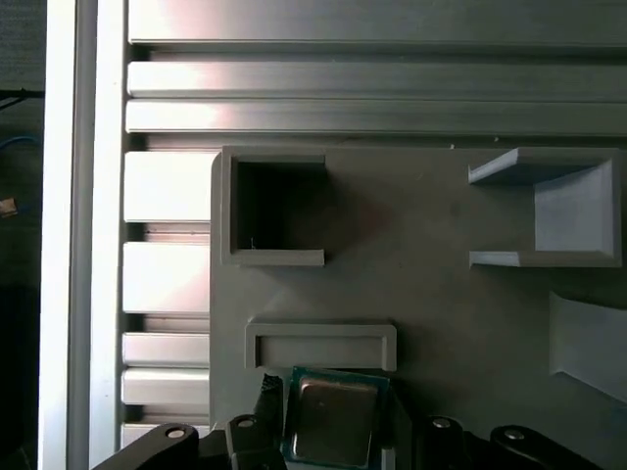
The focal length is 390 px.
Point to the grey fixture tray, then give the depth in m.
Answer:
(441, 295), 0.162 m

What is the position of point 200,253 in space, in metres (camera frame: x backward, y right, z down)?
(-0.171, -0.050, 0.006)

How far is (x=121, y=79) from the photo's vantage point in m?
0.17

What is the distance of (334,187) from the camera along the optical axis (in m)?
0.16

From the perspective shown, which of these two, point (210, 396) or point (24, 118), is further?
point (24, 118)

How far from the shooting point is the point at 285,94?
172 mm

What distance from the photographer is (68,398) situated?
17.1cm

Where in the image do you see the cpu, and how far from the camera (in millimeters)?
(331, 422), 138 millimeters

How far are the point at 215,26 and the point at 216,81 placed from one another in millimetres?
25

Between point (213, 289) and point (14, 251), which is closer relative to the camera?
point (213, 289)

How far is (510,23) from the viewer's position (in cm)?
17.0

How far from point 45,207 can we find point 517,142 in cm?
21.3

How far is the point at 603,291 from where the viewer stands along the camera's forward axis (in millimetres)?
161

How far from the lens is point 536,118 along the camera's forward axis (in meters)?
0.17

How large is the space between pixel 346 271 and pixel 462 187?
0.198 ft

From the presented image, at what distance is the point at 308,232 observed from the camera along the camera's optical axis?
163 mm

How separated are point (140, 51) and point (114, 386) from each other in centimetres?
15.3

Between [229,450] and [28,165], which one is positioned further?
[28,165]

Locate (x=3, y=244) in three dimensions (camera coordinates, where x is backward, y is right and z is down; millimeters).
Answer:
(-1049, -851, 12)
